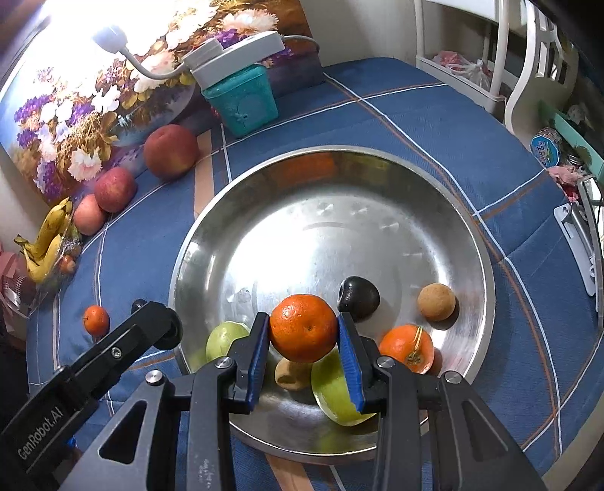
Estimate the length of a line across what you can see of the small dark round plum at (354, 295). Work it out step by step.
True size ~ 2.8 cm
Endpoints: (340, 286), (375, 310)
Size in the image = sqrt((375 - 340)**2 + (310 - 286)**2) = 42 px
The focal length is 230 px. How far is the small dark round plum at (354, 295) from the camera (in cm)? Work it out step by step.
Depth = focal length * true size / size in the image = 230 * 2.8 / 42 = 15.3 cm
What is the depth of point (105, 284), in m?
0.232
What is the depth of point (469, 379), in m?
0.094
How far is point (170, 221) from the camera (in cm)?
23.6
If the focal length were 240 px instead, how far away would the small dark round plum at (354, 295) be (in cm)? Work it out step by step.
Depth = focal length * true size / size in the image = 240 * 2.8 / 42 = 16.0 cm
